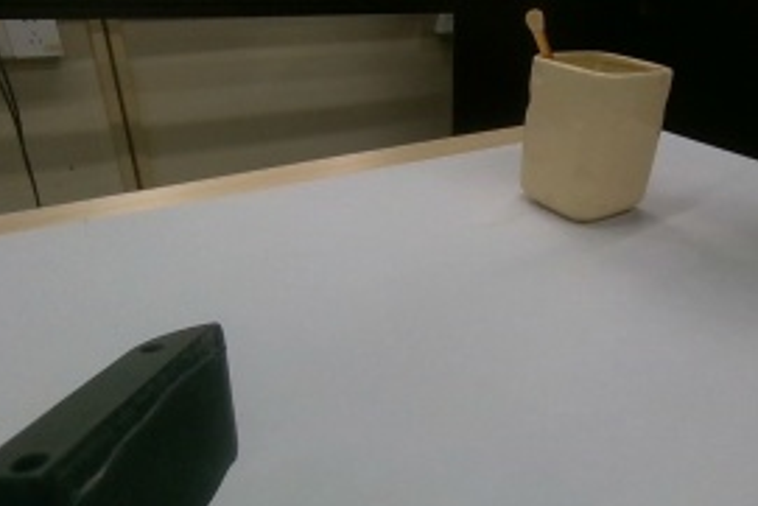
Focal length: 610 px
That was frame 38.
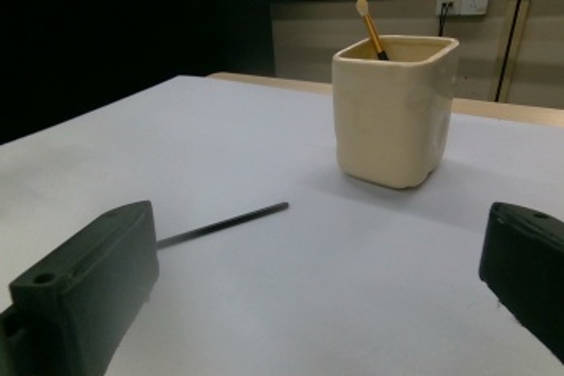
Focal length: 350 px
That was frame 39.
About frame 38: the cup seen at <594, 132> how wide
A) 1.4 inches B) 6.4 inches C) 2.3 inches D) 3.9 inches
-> D) 3.9 inches
